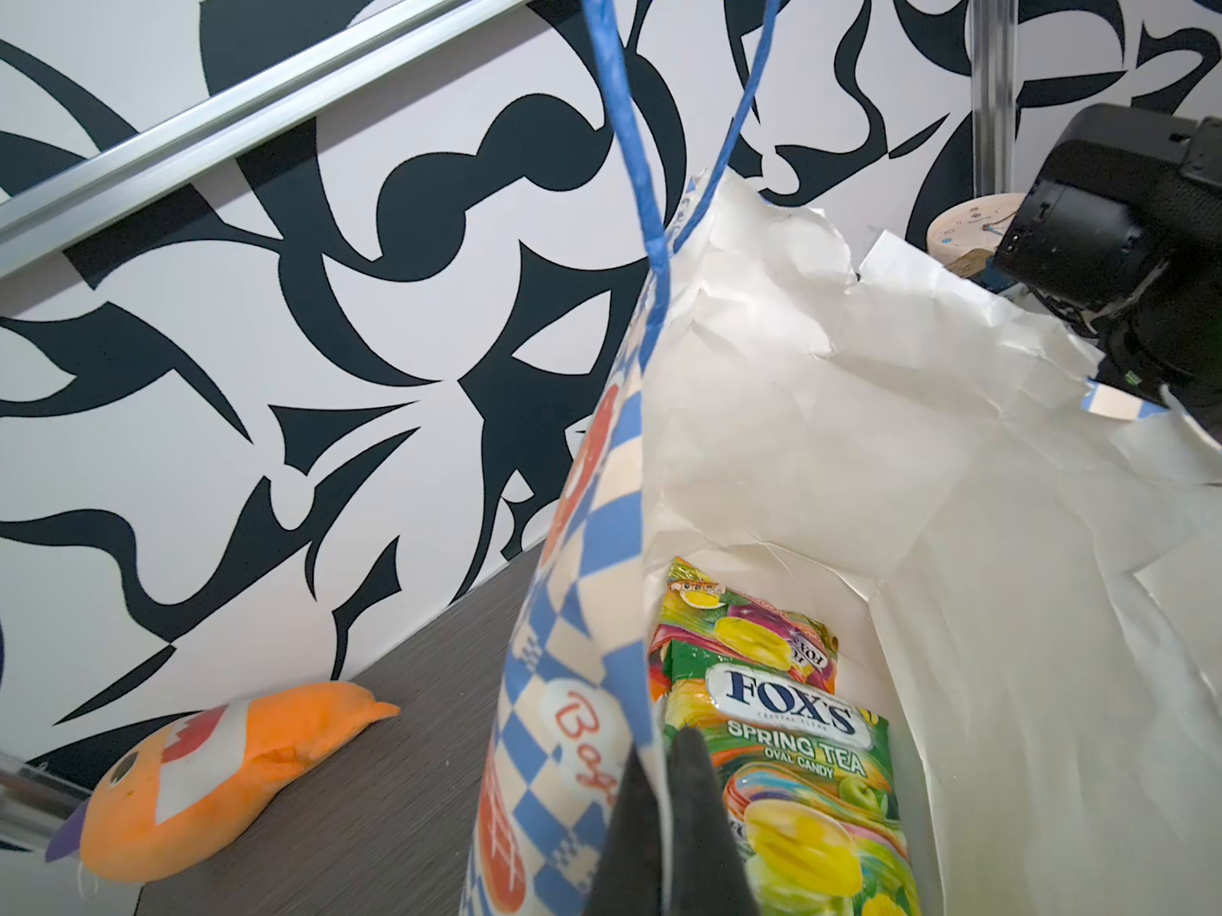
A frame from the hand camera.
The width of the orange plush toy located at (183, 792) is 10 centimeters.
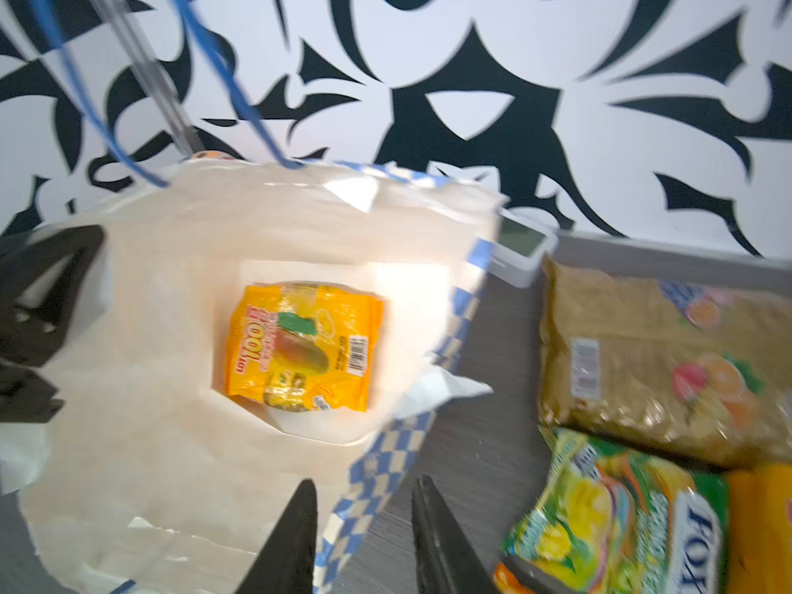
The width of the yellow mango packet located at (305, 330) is 18 centimeters.
